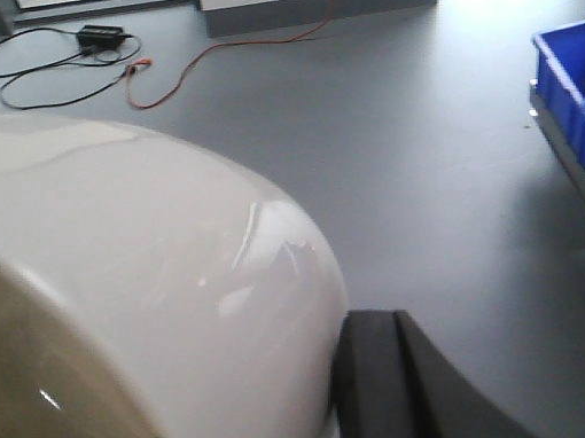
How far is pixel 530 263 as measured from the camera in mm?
1247

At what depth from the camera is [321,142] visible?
142.7 centimetres

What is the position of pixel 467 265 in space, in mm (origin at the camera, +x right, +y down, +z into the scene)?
(383, 102, 1235)

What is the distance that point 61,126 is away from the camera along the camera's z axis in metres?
0.112

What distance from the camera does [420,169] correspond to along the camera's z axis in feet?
4.703

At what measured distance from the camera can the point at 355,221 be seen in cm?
149.1

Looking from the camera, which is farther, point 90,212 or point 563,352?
point 563,352

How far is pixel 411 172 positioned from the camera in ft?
4.698

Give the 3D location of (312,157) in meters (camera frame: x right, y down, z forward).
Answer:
(0.052, -0.157, 1.446)

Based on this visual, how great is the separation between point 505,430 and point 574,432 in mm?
1126

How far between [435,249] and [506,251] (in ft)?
0.517

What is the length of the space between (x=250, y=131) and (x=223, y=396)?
1.518 metres

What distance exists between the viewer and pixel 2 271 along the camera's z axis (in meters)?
0.075

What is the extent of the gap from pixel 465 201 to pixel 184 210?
1.229m

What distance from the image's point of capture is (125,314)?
7.8 centimetres

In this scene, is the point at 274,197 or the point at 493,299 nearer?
the point at 274,197
